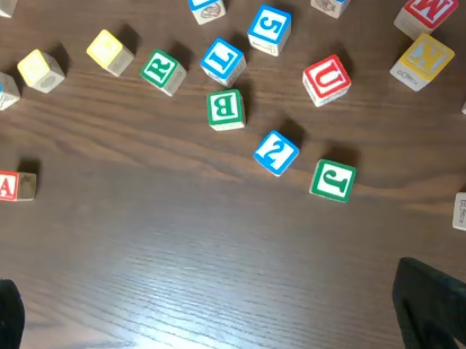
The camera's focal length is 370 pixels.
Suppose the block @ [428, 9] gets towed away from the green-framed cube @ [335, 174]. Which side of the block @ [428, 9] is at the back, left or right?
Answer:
left
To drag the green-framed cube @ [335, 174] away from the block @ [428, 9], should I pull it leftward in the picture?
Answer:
yes
